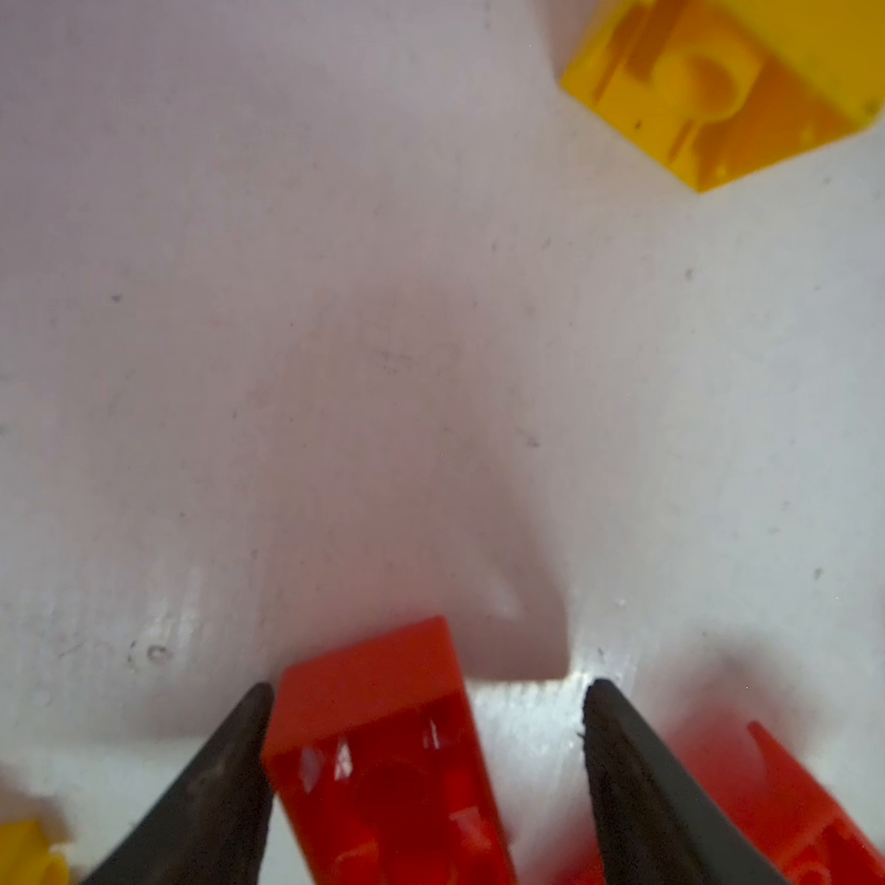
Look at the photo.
Input: From the fingertips, how would one move along the gripper's axes to arrive at the yellow lego near (x=731, y=84) in mm? Answer in JSON. Count left and down and forward as positive.
Output: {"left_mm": -42, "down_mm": -97, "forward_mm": 18}
